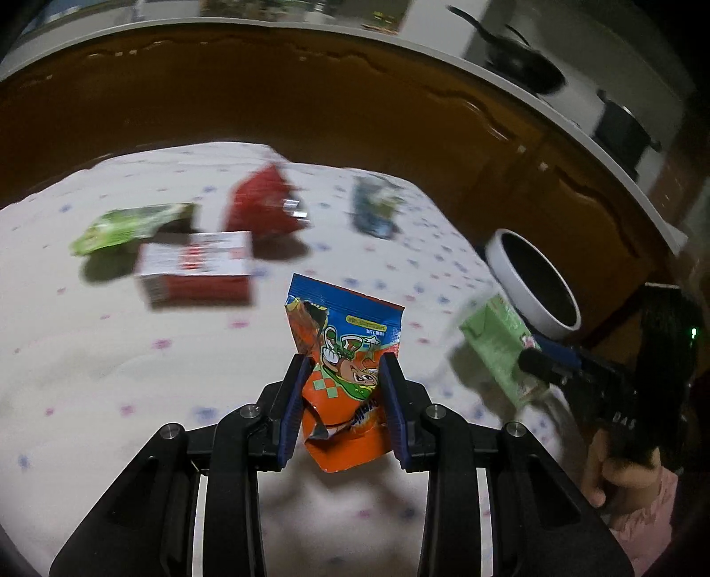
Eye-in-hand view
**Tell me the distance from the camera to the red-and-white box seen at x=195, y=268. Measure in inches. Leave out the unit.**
7.0

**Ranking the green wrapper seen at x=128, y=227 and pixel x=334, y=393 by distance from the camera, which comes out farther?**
green wrapper seen at x=128, y=227

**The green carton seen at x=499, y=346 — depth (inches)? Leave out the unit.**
7.0

